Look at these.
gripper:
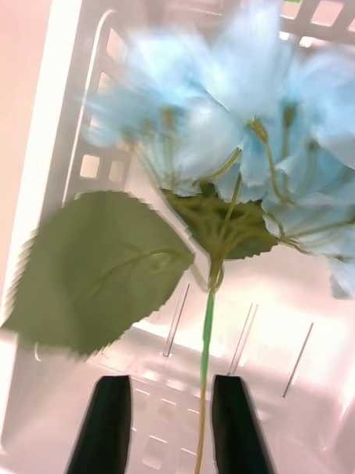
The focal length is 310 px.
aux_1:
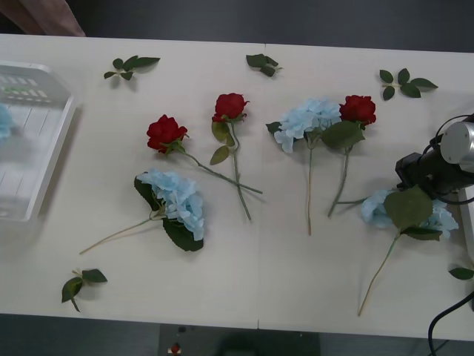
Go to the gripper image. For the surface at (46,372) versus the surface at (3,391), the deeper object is the surface at (46,372).
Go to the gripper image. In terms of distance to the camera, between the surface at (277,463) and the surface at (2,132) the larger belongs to the surface at (2,132).
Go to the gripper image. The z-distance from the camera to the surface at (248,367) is 275 millimeters.
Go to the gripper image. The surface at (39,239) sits 178 millimeters from the camera.
